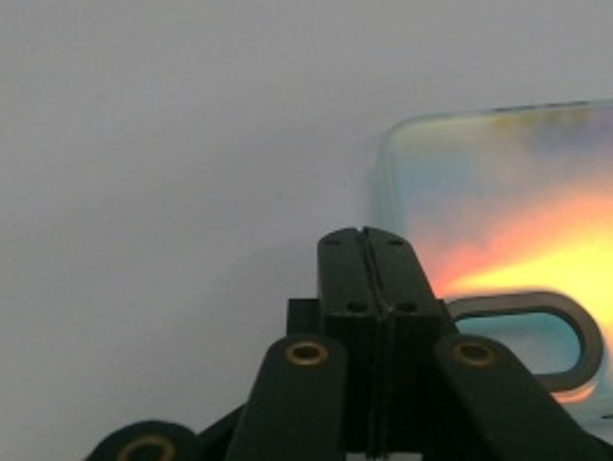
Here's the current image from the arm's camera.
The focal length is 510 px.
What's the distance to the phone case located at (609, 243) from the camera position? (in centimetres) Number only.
11.9
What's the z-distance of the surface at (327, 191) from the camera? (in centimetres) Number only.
13.3
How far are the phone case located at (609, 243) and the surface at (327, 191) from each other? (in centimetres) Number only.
6.9
